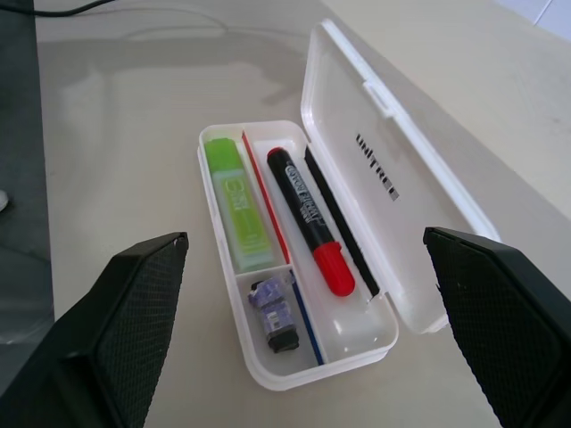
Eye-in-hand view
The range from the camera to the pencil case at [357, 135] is 22.9 cm.
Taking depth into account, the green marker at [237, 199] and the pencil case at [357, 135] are 9.3 cm apart.
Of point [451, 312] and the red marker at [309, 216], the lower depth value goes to point [451, 312].
